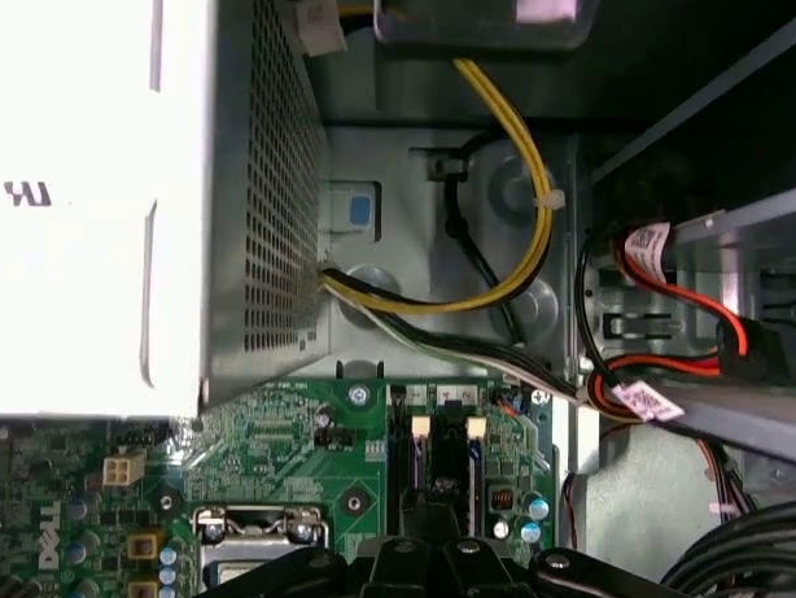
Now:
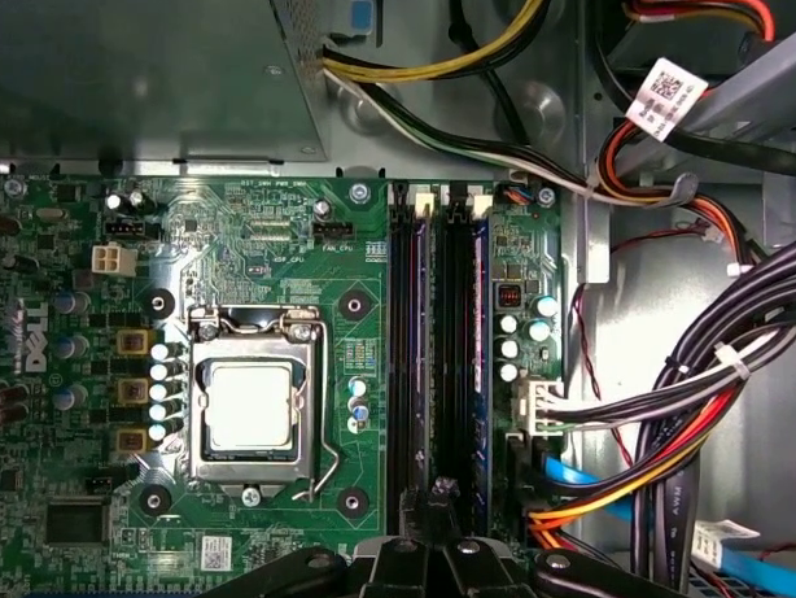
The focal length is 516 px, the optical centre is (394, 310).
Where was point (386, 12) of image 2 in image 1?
[385, 207]
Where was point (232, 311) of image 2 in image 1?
[237, 513]
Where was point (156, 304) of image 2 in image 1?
[164, 503]
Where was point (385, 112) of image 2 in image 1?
[384, 325]
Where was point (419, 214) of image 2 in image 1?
[415, 434]
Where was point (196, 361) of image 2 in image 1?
[203, 563]
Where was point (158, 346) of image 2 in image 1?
[167, 551]
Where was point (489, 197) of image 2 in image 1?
[482, 423]
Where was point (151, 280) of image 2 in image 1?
[159, 479]
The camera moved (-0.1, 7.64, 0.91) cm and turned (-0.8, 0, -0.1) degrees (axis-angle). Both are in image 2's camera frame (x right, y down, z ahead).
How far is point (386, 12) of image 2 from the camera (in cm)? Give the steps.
Same point in image 1: (385, 207)
Lens distortion: small
Corrected for the turn = (385, 207) rotated by (0.8, 0, 0.1) degrees = (385, 199)
Shift in y = 199 - 12 = 187 px
Pixels from centre = 199 - 310 = -111 px
Depth = (focal length × move down - pixels from centre × move ahead) / shift = (516 × 7.64 - (-111) × 0.91) / 187 = (3942.24 - (-101.01)) / 187 = 4043.25 / 187 = 21.6 cm
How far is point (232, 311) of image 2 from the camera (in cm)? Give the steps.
Same point in image 1: (237, 513)
Lens distortion: small
Corrected for the turn = (237, 513) rotated by (0.8, 0, 0.1) degrees = (237, 504)
Shift in y = 504 - 311 = 193 px
Pixels from centre = 504 - 310 = 194 px
Depth = (focal length × move down - pixels from centre × move ahead) / shift = (516 × 7.64 - 194 × 0.91) / 193 = (3942.24 - 176.54) / 193 = 3765.7 / 193 = 19.5 cm
